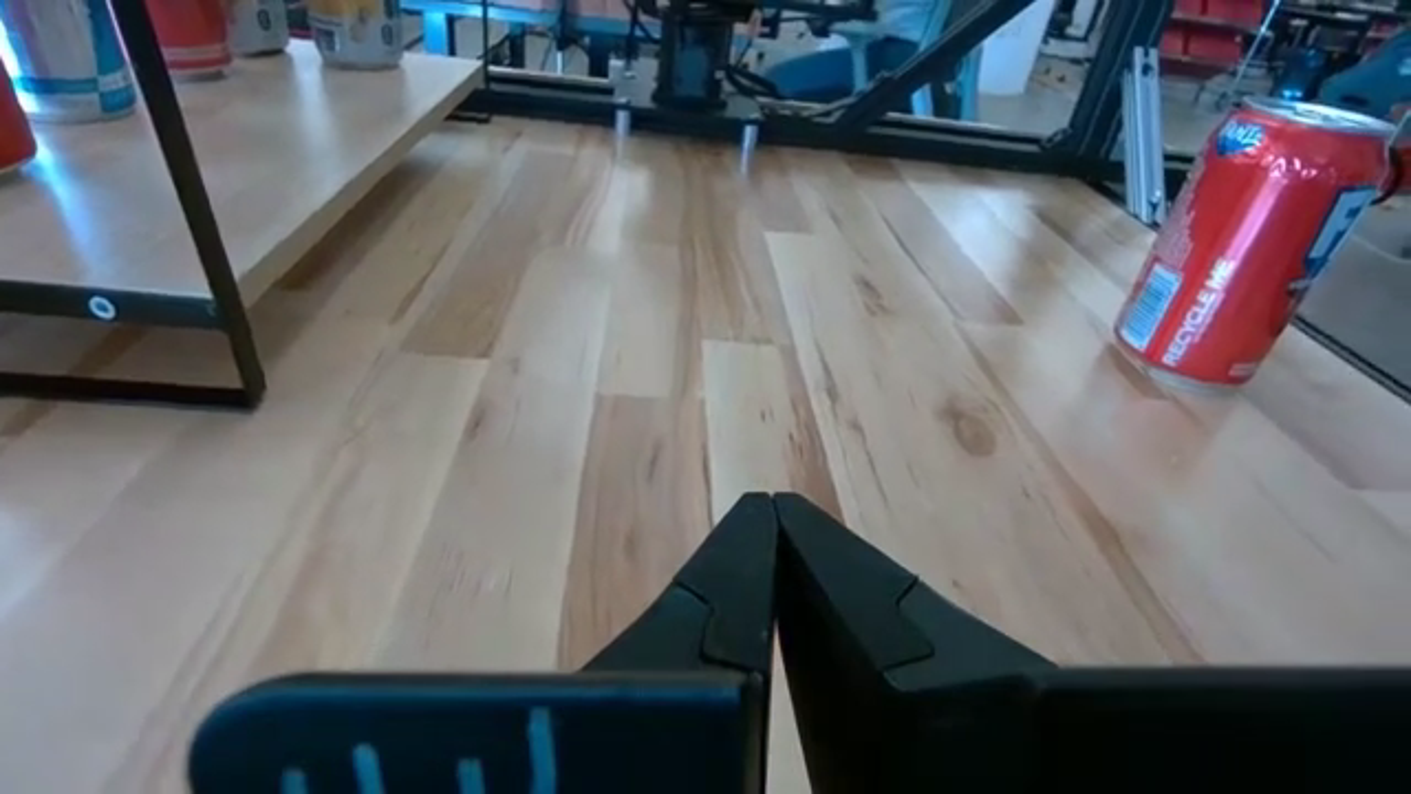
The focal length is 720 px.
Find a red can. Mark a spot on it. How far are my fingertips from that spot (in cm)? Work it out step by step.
Where the fingertips would meet: at (776, 528), depth ≈ 11.0 cm
Red can: at (1286, 179), depth ≈ 28.8 cm
Forward = object depth - fingertip depth = 28.8 - 11.0 = 17.8 cm
Right of the fingertips ≈ 22.5 cm
Down from the fingertips ≈ -11.0 cm
Total distance = sqrt(forward^2 + right^2 + down^2) = sqrt(17.8^2 + 22.5^2 + (-11.0)^2) = 30.7 cm
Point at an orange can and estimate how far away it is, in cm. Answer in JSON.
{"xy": [188, 65], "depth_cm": 40.4}
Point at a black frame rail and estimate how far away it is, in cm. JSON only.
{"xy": [76, 307], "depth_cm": 22.0}
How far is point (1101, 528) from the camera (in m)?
0.25
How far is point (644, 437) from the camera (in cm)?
26.4
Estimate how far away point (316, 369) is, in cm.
27.5
